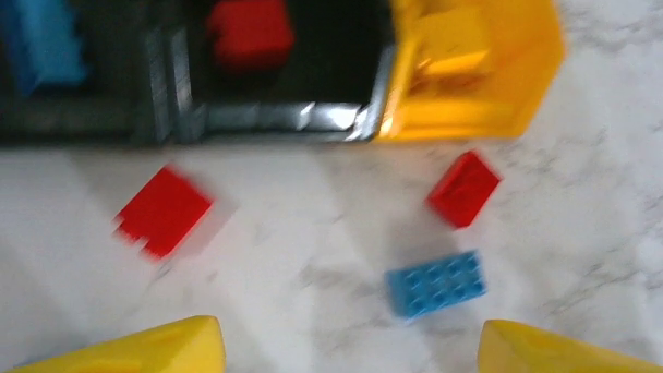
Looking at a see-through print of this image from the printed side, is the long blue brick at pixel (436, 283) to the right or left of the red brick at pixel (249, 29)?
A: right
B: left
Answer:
A
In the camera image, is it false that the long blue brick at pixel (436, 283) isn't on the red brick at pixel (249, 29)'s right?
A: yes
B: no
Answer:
A
